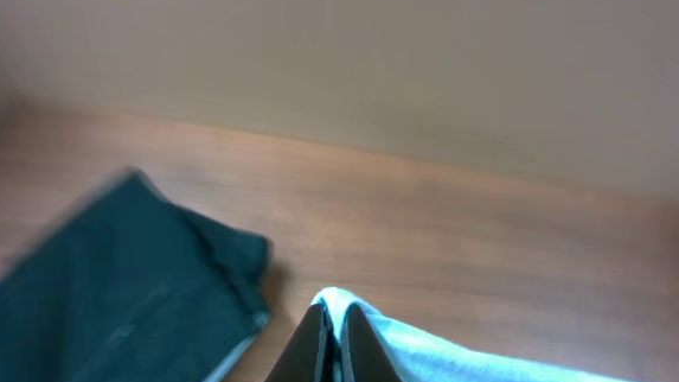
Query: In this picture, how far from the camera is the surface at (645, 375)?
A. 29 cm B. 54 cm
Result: B
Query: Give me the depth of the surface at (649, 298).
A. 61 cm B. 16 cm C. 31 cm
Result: A
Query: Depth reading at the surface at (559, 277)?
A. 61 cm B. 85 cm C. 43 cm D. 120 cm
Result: A
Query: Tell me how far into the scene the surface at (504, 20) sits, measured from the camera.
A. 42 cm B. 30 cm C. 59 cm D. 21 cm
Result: A
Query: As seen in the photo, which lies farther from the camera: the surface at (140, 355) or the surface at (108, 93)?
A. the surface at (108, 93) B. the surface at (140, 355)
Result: A
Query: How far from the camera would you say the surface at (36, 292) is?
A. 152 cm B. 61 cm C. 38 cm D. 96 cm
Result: C
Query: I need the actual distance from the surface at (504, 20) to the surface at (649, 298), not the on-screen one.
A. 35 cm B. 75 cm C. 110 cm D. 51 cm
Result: D
